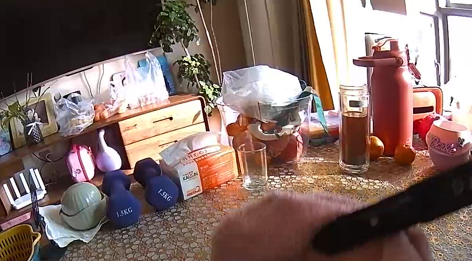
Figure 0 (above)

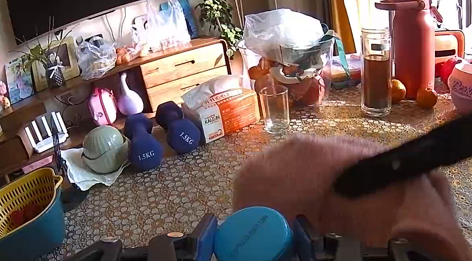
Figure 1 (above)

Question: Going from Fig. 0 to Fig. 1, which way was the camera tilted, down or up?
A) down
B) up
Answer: A

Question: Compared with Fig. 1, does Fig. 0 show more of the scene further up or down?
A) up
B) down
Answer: A

